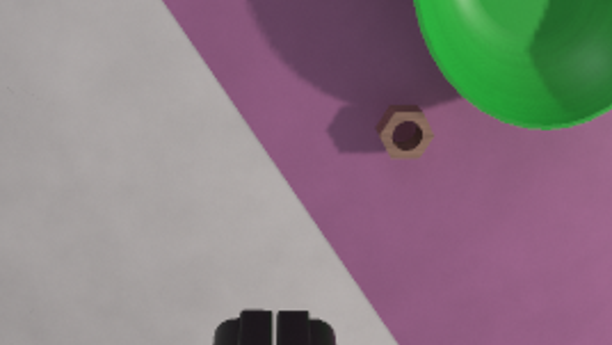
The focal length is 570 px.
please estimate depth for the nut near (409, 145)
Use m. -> 0.375 meters
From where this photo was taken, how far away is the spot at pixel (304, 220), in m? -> 0.402 meters
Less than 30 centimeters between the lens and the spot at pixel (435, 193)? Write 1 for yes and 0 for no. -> 0
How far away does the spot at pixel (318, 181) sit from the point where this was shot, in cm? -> 39.1 centimeters
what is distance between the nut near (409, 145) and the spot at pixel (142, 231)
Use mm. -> 198 millimeters
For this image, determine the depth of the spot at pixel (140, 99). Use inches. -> 14.2 inches
